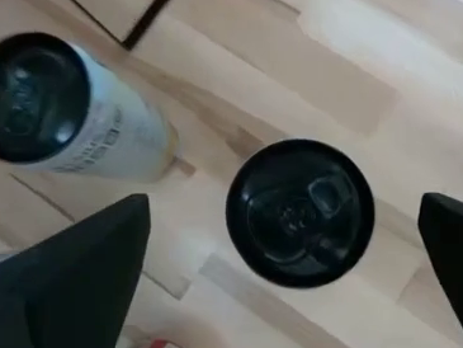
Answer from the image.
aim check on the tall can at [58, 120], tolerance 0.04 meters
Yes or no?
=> no
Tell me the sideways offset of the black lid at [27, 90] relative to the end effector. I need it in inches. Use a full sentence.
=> To be in line with the black lid at [27, 90], the fingertips should slide 4.0 inches left.
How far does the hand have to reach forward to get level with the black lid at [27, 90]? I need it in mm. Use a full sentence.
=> Ignoring sideways offset, the black lid at [27, 90] is ahead of the fingertips along the tool axis by 67 millimeters.
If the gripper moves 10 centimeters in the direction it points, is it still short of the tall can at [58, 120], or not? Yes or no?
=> no
